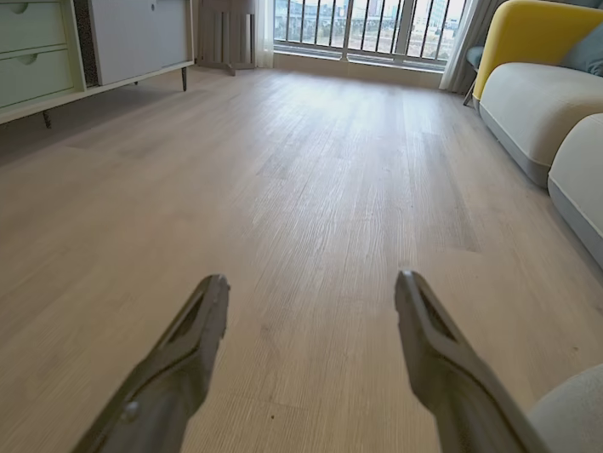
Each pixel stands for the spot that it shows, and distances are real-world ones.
The distance separating the point at (447, 219) and the point at (383, 20) is roughly 278cm.
From the lens, the point at (427, 38) is about 347cm away.
The photo places the point at (537, 69) at a depth of 193cm.
